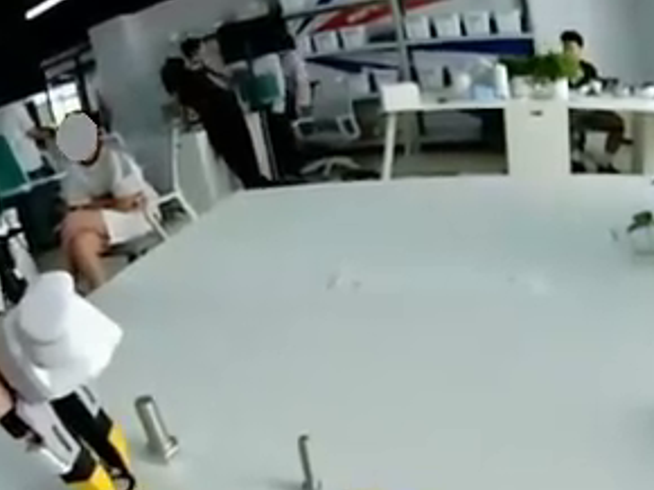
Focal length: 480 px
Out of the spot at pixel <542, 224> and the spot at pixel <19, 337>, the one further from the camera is the spot at pixel <542, 224>.
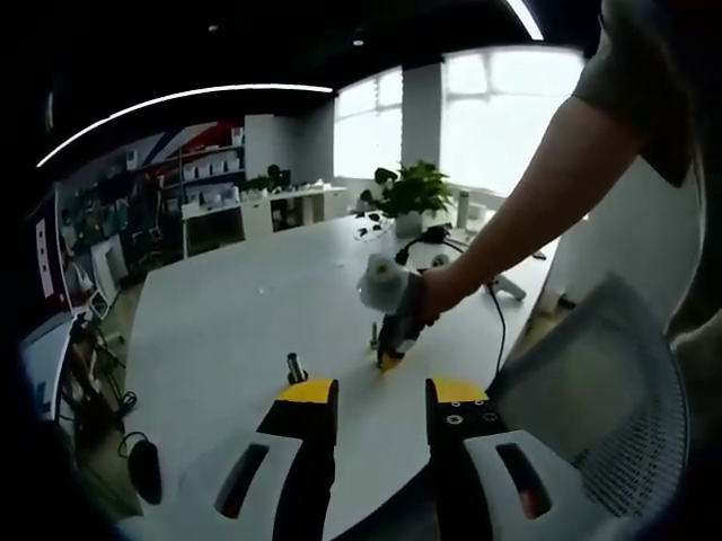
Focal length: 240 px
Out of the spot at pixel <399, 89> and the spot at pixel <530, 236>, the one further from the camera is the spot at pixel <399, 89>.
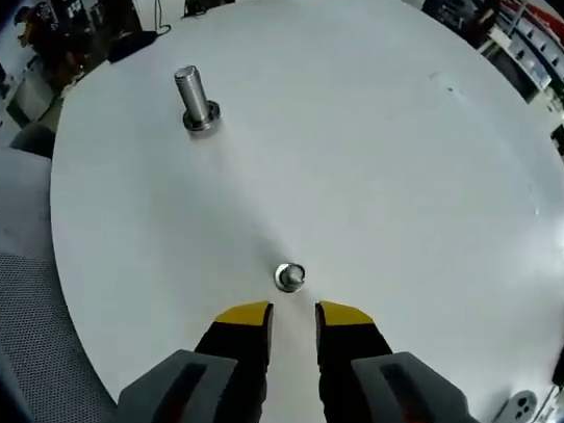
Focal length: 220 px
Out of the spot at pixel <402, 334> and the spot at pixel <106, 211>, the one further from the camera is the spot at pixel <106, 211>.
